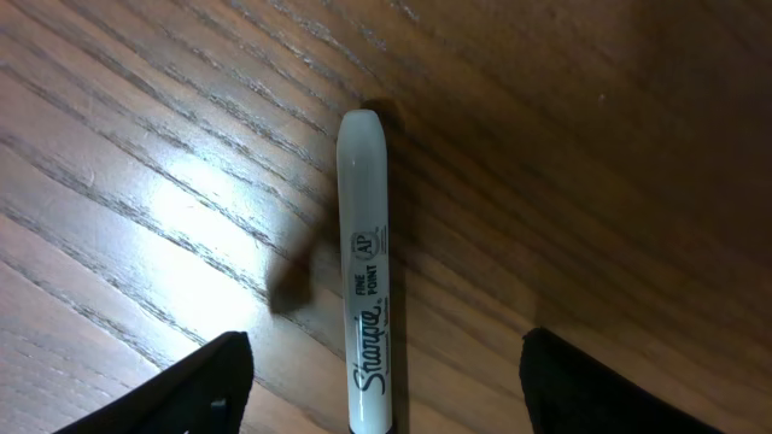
Along the gripper's pointing direction, how far is the fingertip plane from the white marker at (x=363, y=199)?
Answer: Around 0.9 cm
The gripper needs to line up with the white marker at (x=363, y=199); what side-to-side move does that take?
Answer: 0.4 cm left
